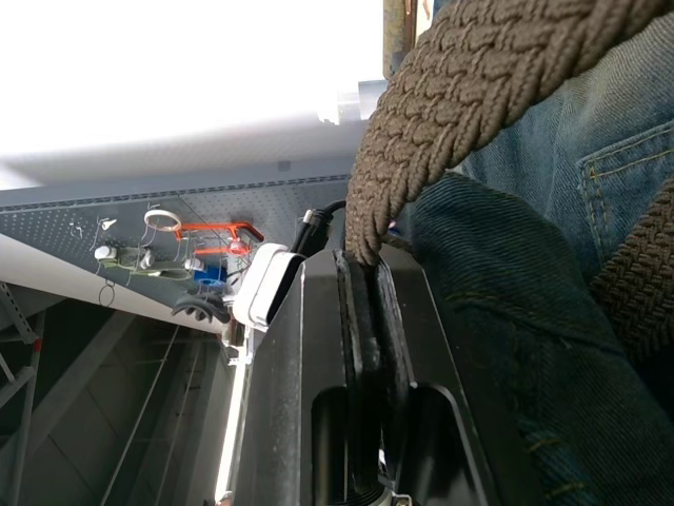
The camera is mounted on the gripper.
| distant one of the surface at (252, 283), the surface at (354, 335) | the surface at (252, 283) |
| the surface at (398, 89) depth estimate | 0.075 meters |
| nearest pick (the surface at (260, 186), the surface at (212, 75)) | the surface at (212, 75) |
